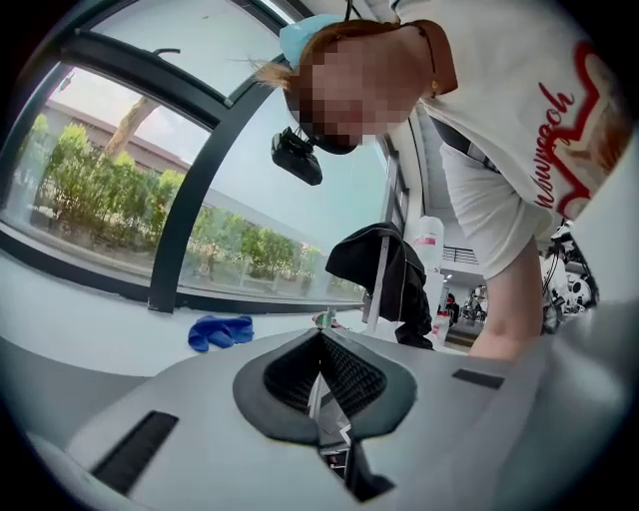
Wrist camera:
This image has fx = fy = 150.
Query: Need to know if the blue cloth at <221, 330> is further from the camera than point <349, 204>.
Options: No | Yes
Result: No
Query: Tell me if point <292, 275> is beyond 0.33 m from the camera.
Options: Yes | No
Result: Yes
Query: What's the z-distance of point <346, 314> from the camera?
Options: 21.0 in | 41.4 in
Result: 41.4 in
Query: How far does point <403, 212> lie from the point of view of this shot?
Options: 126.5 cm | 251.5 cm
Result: 251.5 cm
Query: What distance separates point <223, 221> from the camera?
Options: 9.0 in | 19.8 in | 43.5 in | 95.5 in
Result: 19.8 in
